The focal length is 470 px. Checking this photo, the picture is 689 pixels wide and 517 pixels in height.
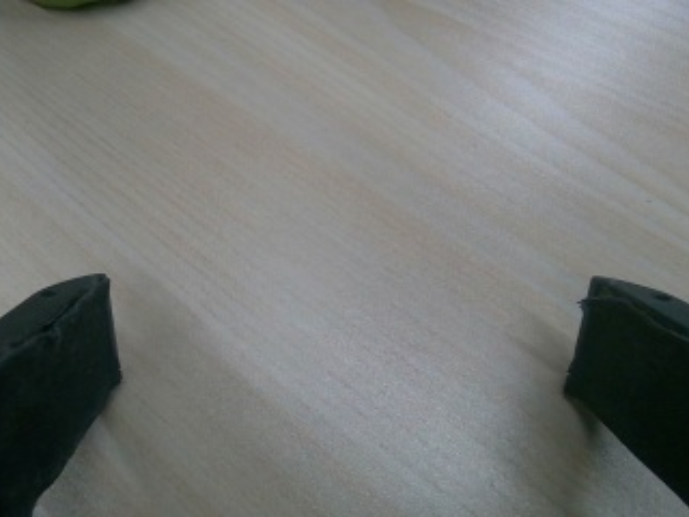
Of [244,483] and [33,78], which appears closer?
[244,483]

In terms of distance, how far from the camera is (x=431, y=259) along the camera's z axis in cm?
11.3

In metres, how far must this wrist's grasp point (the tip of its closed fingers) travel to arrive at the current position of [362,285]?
0.008

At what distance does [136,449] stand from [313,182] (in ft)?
0.239

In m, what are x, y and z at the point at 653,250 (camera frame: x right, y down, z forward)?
(0.074, -0.002, 0.120)

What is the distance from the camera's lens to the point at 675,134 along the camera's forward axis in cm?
13.7

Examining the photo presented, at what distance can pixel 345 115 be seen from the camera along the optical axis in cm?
13.1

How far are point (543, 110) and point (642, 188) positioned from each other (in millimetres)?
33

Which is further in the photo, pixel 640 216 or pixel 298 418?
pixel 640 216

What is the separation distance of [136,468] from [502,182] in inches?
4.23

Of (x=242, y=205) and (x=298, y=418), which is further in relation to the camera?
(x=242, y=205)

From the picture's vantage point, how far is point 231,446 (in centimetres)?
9.0

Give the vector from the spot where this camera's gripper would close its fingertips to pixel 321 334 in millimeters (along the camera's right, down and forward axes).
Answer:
(-3, 10, -11)

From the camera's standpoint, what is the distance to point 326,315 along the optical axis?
10.4 cm

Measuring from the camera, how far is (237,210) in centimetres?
11.4

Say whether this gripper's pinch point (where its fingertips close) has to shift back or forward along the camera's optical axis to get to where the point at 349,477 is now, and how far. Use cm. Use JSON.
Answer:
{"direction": "back", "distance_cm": 2.3}

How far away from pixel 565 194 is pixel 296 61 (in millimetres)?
83

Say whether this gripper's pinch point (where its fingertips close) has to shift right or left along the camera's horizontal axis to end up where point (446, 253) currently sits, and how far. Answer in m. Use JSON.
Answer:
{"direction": "right", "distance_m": 0.026}

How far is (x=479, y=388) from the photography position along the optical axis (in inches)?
3.95

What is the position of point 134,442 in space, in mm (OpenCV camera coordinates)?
(-41, 36, 88)

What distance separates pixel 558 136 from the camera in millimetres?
133

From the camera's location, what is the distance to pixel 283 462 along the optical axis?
90 mm

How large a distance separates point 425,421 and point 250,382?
0.119 ft

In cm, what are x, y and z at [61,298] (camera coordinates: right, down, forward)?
(-4.3, 0.6, 6.6)

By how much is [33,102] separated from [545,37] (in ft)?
0.507
